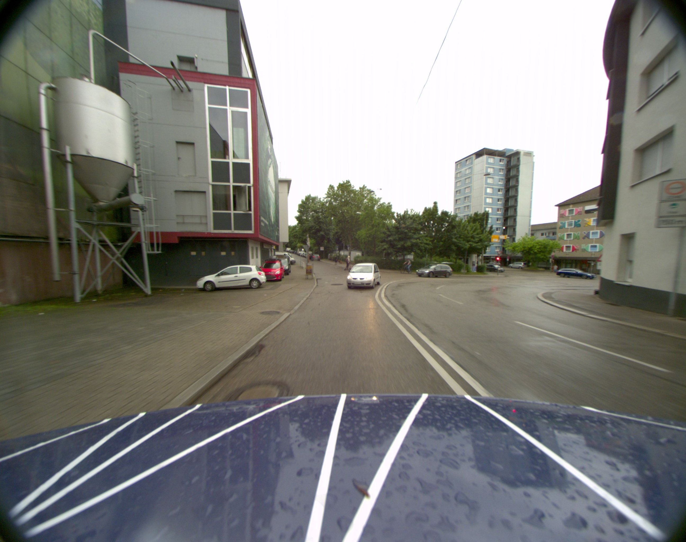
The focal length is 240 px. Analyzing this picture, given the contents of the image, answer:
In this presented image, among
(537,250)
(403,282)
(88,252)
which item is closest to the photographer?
(88,252)

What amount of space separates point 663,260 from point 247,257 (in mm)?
19493

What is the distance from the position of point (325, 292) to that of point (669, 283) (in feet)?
43.0

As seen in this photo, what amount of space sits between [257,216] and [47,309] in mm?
10206

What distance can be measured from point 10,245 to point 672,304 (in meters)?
23.1

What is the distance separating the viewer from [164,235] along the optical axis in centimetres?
1502

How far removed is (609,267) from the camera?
1117cm

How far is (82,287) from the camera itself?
10616 mm

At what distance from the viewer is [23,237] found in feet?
32.9

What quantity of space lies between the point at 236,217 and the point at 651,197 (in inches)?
754

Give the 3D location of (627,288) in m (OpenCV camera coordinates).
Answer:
(11.14, 0.57, 9.47)

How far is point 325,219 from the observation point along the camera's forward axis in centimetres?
6242

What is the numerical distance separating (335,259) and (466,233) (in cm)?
2760

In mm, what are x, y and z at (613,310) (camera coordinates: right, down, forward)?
(9600, 1309, 8598)

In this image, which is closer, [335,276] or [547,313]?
[547,313]

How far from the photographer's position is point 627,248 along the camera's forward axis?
9973 mm

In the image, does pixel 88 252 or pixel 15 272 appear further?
pixel 88 252

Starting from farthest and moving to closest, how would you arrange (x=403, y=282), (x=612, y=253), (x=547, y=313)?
(x=403, y=282) > (x=612, y=253) > (x=547, y=313)

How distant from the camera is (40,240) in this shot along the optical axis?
10.6 metres

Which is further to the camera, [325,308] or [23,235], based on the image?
[23,235]

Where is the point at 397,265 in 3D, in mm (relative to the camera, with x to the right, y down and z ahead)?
(7655, -1147, 35036)

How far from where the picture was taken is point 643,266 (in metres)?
8.63

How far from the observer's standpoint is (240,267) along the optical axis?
14948 millimetres
